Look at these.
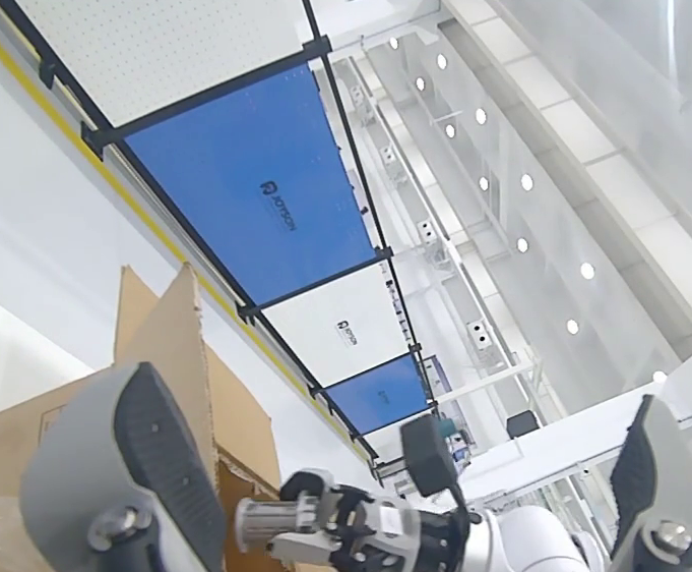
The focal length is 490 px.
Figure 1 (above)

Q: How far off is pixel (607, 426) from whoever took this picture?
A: Around 6.57 meters.
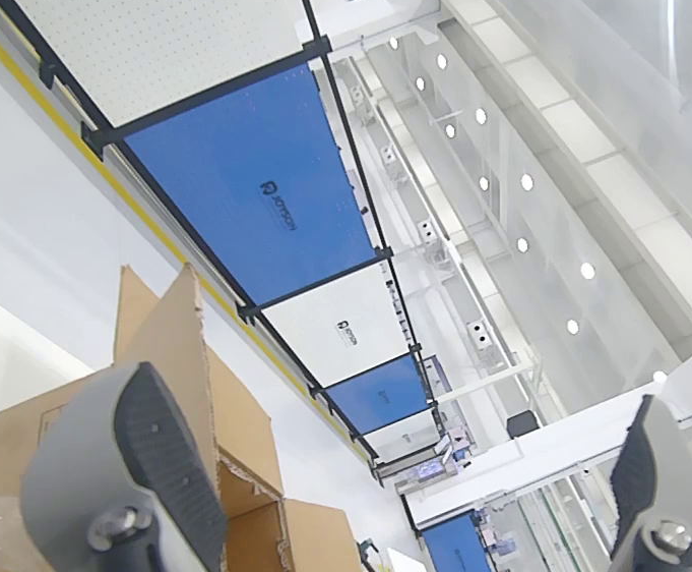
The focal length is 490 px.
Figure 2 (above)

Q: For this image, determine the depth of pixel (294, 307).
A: Around 3.76 meters.
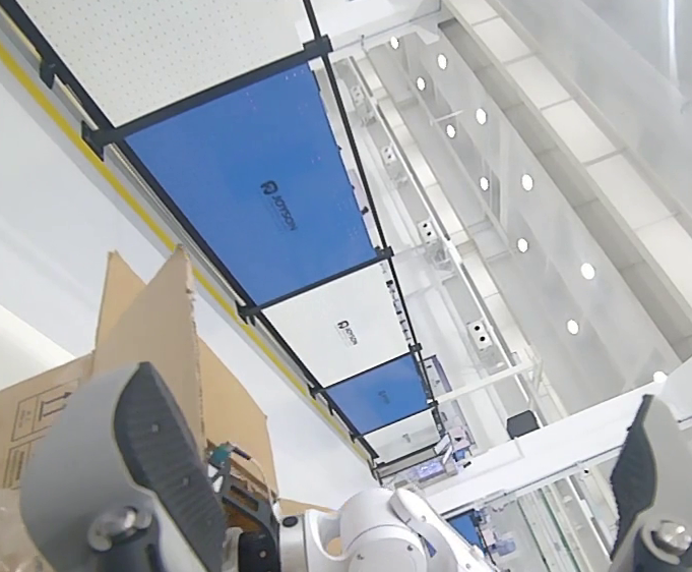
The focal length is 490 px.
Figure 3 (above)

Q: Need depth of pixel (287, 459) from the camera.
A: Around 3.22 meters.
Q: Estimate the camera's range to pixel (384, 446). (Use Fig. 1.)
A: Around 6.22 meters.
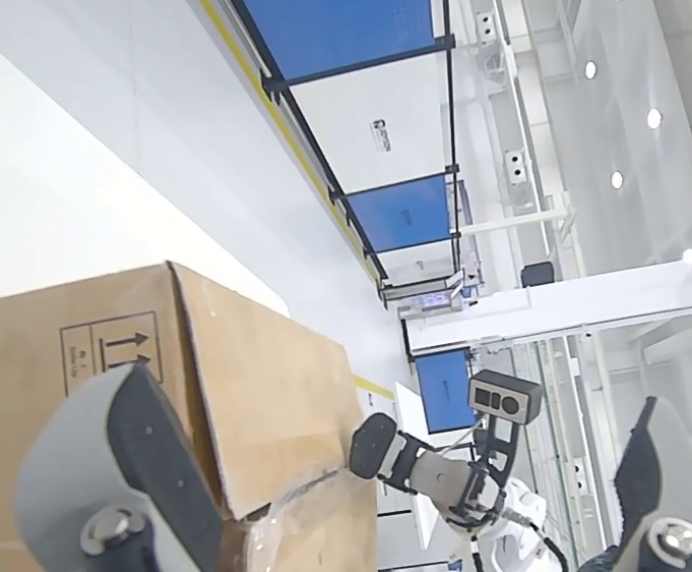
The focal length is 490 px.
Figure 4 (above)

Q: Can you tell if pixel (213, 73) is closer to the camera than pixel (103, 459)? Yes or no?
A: No.
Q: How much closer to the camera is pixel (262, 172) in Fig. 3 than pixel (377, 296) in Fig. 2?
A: 1.03 meters.
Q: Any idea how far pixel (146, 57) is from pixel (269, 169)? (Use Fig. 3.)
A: Around 0.76 meters.
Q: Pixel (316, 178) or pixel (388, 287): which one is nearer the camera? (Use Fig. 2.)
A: Pixel (316, 178).
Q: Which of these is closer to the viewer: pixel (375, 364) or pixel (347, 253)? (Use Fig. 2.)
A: Pixel (347, 253).
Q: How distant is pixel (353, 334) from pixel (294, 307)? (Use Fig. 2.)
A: Around 0.67 meters.
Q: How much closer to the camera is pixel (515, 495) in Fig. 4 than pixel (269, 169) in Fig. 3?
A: 2.38 meters.
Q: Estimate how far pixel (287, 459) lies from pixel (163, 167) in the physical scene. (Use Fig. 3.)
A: Around 1.91 meters.
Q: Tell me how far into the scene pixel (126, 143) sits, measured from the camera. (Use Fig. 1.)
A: Around 2.55 meters.
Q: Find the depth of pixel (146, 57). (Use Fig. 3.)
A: Around 2.32 meters.
